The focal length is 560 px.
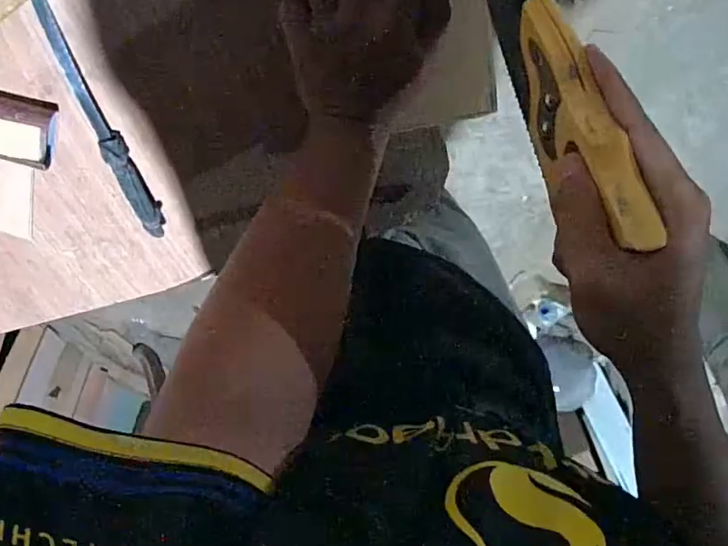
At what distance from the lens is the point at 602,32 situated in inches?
45.96

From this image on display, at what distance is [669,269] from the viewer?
21.2cm

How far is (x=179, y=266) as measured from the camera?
0.565 meters

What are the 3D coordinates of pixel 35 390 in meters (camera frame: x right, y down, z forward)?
(-1.196, 0.453, 1.743)

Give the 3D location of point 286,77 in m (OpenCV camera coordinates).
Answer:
(-0.059, -0.142, 0.391)

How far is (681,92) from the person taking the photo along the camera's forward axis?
4.288ft

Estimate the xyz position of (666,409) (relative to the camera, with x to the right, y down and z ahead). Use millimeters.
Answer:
(143, 70, 236)

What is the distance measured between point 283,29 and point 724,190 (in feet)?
6.035

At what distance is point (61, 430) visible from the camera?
0.205 meters

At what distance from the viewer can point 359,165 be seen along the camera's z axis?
0.385 meters

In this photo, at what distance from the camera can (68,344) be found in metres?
1.725

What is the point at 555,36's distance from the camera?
238 mm

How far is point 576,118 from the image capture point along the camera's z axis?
23.0 cm
